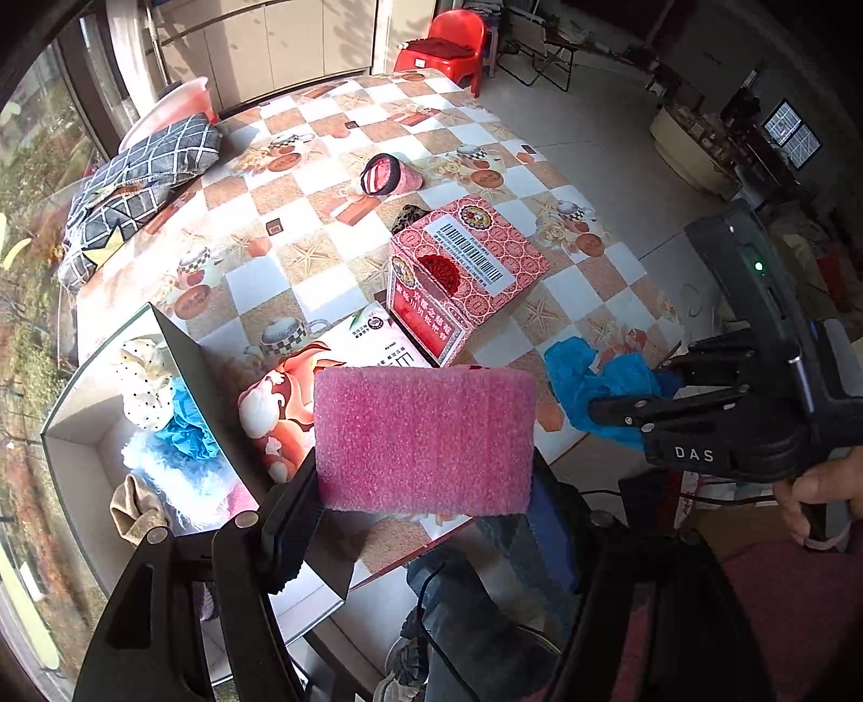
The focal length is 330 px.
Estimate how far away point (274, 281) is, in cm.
33.2
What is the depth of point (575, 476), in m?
0.887
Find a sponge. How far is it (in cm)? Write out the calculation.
Pixel: (424, 438)
Opposite edges: (315, 443), (533, 443)
Size in pixels = 533 - 315 = 218 px
Physical size ≈ 6.7 cm
Depth = focal length × physical size / size in pixels = 330 × 6.7 / 218 = 10.1 cm
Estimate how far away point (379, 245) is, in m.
0.361
